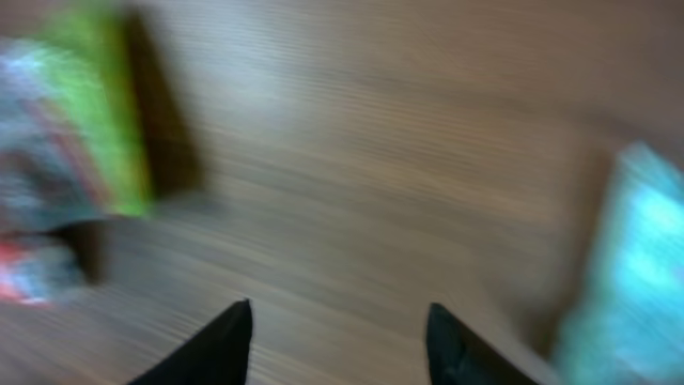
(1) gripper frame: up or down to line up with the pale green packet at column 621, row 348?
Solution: down
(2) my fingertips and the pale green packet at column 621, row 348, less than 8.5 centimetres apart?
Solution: no
